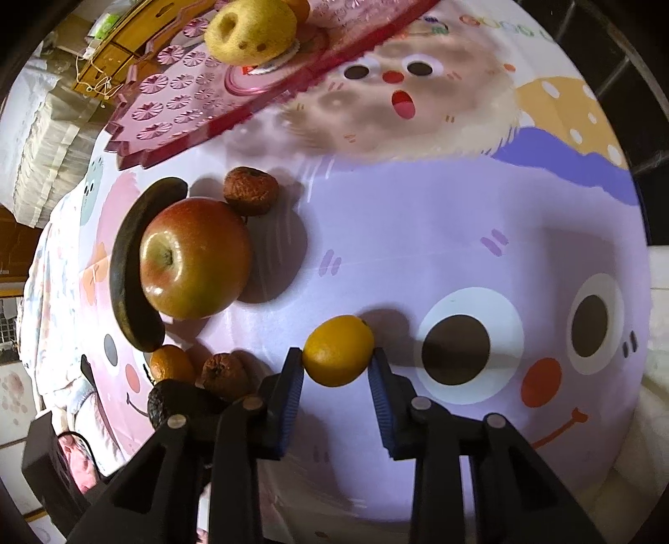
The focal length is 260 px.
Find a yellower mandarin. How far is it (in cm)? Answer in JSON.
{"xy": [338, 350], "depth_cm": 10.9}
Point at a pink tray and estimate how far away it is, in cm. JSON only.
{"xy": [200, 87], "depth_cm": 15.4}
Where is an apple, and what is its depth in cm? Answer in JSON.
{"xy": [194, 257], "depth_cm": 10.5}
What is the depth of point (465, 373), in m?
0.124
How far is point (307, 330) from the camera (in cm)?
14.7
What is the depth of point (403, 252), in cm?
13.2
